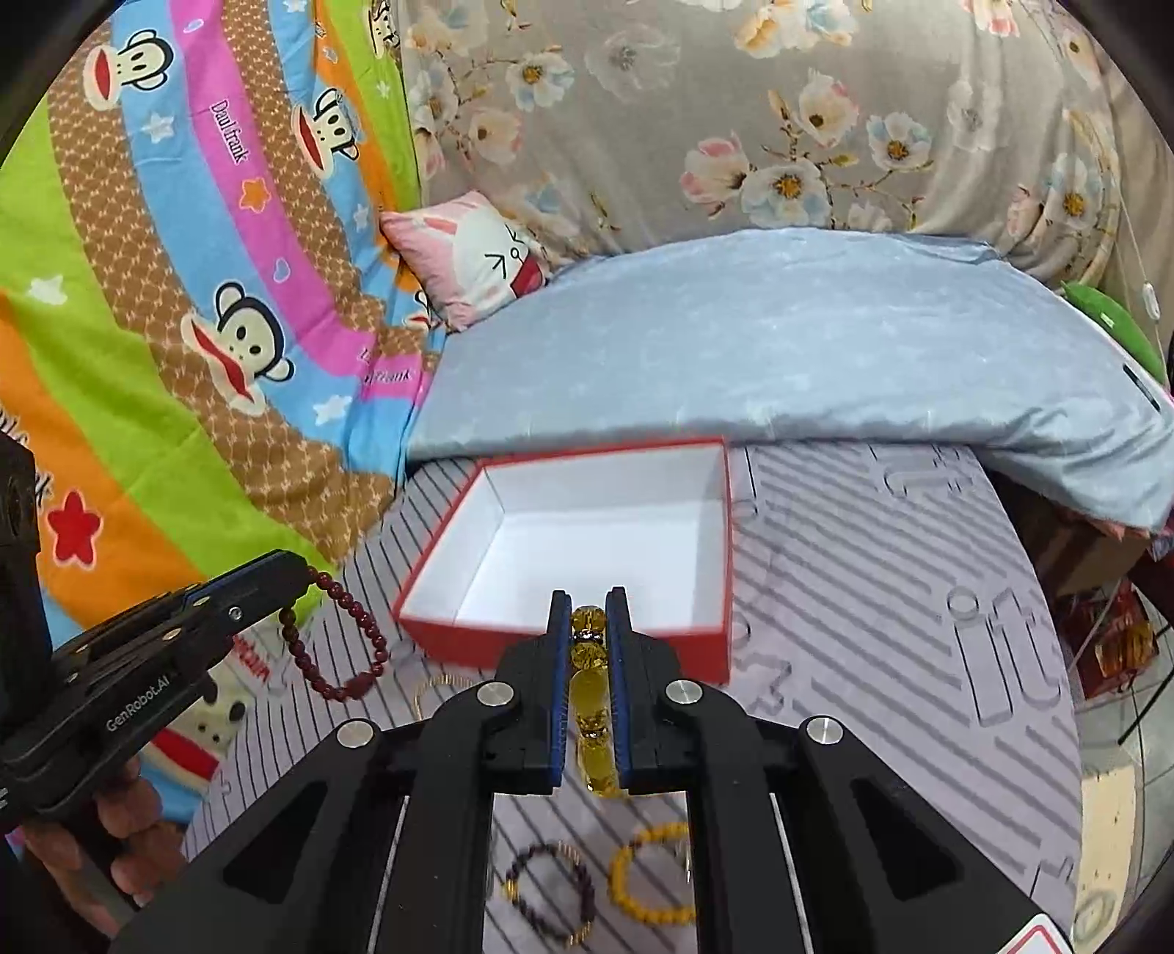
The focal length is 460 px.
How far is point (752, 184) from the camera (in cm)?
84.8
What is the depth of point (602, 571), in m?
0.362
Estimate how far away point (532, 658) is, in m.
0.089
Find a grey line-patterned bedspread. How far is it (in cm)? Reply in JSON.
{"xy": [890, 607], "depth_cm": 25.6}
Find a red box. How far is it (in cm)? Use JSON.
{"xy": [585, 525], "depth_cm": 41.0}
